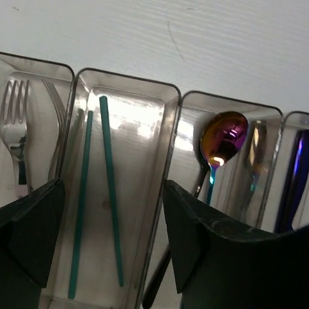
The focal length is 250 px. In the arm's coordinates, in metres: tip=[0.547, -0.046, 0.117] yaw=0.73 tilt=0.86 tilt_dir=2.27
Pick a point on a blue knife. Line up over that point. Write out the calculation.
Blue knife: at (296, 173)
Going straight down, the gripper lands at: (113, 171)
Gap right in the picture: about 0.179 m
Gap up in the picture: about -0.002 m
Picture right, in the arm's axes = (cos(yaw), sin(yaw)) = (cos(0.73), sin(0.73)) = (0.745, 0.667)
Picture up, in the arm's axes = (-sin(yaw), cos(yaw)) = (-0.667, 0.745)
Move = gap right * picture right + gap up * picture up = 0.179 * (0.745, 0.667) + (-0.002) * (-0.667, 0.745) = (0.135, 0.118) m
Target = tip + move = (0.547, -0.046) + (0.135, 0.118) = (0.682, 0.072) m
Length of the move = sqrt(0.135^2 + 0.118^2) = 0.179 m
Lined up before moving (within 0.02 m)? 0.179 >= 0.02, so no
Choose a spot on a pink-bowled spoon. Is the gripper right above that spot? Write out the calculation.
Pink-bowled spoon: at (223, 138)
Going straight down, the gripper lands at: (113, 171)
Gap right in the picture: about 0.094 m
Gap up in the picture: about 0.031 m
Picture right, in the arm's axes = (cos(yaw), sin(yaw)) = (cos(0.73), sin(0.73)) = (0.745, 0.667)
Picture up, in the arm's axes = (-sin(yaw), cos(yaw)) = (-0.667, 0.745)
Move = gap right * picture right + gap up * picture up = 0.094 * (0.745, 0.667) + 0.031 * (-0.667, 0.745) = (0.049, 0.086) m
Target = tip + move = (0.547, -0.046) + (0.049, 0.086) = (0.596, 0.040) m
Length of the move = sqrt(0.049^2 + 0.086^2) = 0.099 m
Lined up (within 0.02 m)? 0.099 >= 0.02, so no
